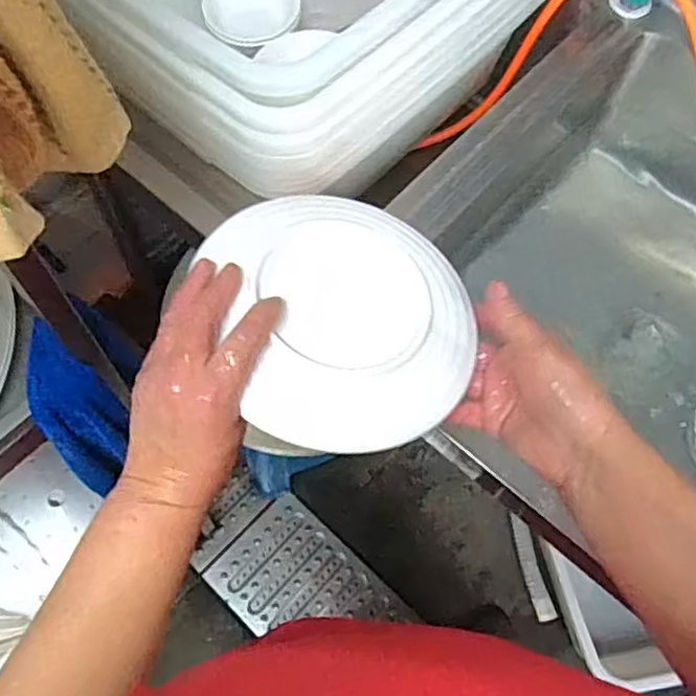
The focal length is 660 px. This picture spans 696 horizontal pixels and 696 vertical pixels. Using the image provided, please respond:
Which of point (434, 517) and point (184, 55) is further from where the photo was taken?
point (434, 517)

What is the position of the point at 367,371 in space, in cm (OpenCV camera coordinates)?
(1.3, 1.5, 43.0)

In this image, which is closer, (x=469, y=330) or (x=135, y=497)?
(x=135, y=497)

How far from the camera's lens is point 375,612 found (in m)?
1.26

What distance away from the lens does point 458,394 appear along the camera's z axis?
0.44 metres

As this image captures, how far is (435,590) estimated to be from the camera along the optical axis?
4.310 ft

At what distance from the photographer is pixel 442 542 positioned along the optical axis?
1.34 m

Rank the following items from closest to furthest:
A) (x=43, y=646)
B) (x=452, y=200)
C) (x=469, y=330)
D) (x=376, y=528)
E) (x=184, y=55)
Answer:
(x=43, y=646), (x=469, y=330), (x=184, y=55), (x=452, y=200), (x=376, y=528)

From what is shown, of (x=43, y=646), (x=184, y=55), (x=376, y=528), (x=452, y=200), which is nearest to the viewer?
(x=43, y=646)

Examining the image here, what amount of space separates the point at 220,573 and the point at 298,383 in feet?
3.21

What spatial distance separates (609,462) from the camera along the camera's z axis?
1.238 ft

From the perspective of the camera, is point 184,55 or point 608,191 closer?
point 184,55

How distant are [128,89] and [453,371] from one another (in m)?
0.51

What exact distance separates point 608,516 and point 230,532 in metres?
1.04

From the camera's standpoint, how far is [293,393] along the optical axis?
412 mm

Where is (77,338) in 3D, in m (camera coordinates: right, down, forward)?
(-0.241, -0.008, 0.580)

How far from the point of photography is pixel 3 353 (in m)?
0.59

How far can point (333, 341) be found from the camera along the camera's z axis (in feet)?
1.40

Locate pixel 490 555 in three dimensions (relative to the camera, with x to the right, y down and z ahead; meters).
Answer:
(0.281, 0.411, 1.310)

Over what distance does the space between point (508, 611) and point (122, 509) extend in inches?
42.30

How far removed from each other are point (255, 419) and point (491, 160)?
47.9cm

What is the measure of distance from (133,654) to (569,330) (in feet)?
2.35

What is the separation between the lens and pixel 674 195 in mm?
913
